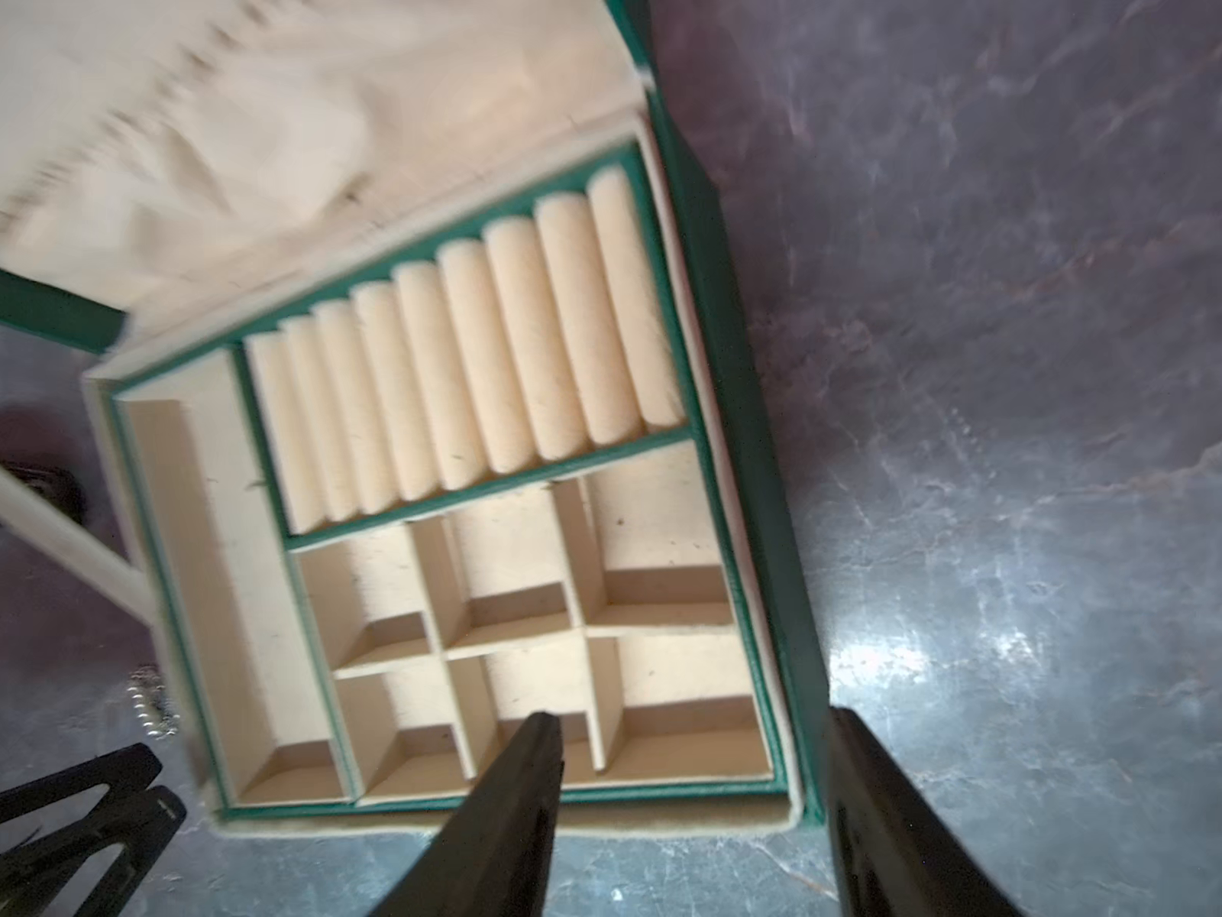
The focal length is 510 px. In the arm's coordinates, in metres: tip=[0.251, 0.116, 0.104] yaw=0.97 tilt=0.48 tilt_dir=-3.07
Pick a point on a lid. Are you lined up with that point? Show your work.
Lid: at (323, 112)
Spot straight below the gripper: (731, 651)
Error right in the image: about -0.102 m
Error up in the image: about 0.125 m
Image right, in the arm's axes = (cos(yaw), sin(yaw)) = (cos(0.97), sin(0.97)) = (0.565, 0.825)
Image up, in the arm's axes = (-sin(yaw), cos(yaw)) = (-0.825, 0.565)
Move = error right * image right + error up * image up = -0.102 * (0.565, 0.825) + 0.125 * (-0.825, 0.565) = (-0.161, -0.014) m
Target = tip + move = (0.251, 0.116) + (-0.161, -0.014) = (0.090, 0.102) m
Distance to move = sqrt((-0.161)^2 + (-0.014)^2) = 0.162 m
Lined up (within 0.02 m)? 0.162 >= 0.02, so no
